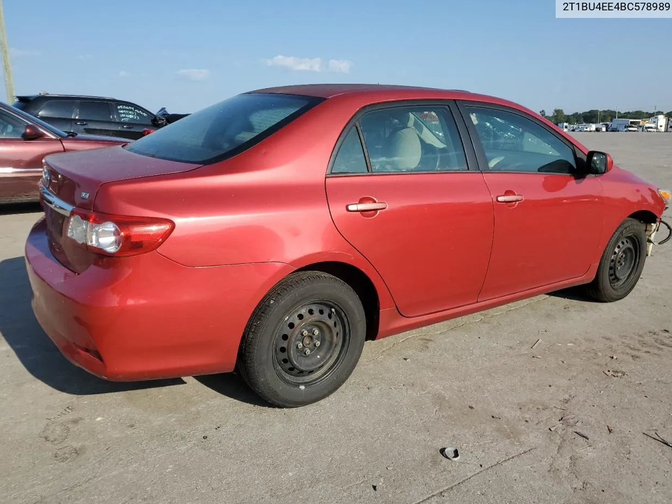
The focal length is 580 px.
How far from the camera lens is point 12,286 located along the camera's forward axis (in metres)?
4.61

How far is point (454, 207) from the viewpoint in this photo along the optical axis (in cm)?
337

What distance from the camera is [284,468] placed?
8.31 ft

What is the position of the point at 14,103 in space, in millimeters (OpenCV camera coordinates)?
(-6651, -3075, 11999)

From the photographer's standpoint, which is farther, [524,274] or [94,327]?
[524,274]

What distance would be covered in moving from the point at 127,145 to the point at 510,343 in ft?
9.27

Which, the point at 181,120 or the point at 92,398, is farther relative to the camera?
the point at 181,120

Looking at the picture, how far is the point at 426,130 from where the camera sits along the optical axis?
11.5 ft

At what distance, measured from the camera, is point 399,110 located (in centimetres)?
339

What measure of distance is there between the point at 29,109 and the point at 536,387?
11.3m

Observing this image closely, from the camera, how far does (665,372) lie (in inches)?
142

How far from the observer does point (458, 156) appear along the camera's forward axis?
357 centimetres

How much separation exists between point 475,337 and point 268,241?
196 centimetres

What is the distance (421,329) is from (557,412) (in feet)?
4.12

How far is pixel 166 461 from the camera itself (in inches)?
100

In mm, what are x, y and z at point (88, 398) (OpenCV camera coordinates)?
(-1284, 763, 3012)

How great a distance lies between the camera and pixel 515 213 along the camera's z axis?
3.68 metres

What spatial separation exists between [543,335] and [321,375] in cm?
186

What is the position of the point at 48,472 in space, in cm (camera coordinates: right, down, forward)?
(-121, 92, 243)

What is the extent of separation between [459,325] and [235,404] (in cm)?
188

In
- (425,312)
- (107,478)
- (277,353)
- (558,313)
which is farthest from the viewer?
(558,313)

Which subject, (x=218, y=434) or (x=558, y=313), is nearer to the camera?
(x=218, y=434)

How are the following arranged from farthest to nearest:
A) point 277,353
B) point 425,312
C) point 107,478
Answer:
point 425,312 → point 277,353 → point 107,478
